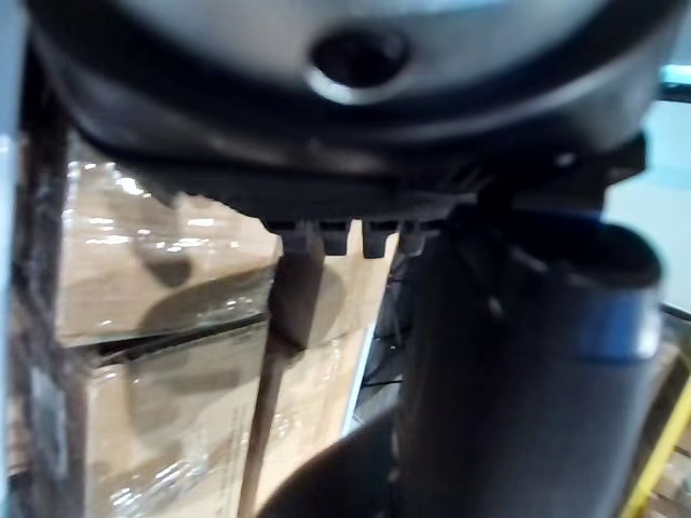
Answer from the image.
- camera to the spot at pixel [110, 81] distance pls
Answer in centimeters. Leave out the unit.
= 4.7
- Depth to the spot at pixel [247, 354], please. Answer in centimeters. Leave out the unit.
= 27.9
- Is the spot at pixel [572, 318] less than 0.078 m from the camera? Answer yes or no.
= yes
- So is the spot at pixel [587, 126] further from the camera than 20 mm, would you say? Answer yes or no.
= yes
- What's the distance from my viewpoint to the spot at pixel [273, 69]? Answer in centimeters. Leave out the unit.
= 4.8
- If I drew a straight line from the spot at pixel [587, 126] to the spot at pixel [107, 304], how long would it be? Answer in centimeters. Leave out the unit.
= 22.8
